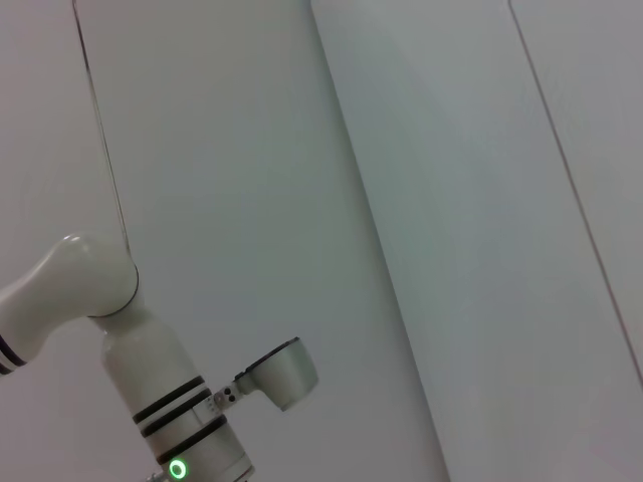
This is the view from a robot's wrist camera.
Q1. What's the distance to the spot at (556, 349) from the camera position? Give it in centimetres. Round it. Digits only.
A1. 64

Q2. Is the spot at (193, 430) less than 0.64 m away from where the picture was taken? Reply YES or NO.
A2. YES

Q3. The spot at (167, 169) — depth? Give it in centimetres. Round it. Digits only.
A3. 84

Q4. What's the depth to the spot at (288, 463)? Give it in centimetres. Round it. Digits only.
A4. 79

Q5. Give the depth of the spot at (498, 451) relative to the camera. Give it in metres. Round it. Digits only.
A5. 0.74

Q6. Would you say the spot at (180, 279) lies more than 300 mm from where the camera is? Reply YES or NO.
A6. YES

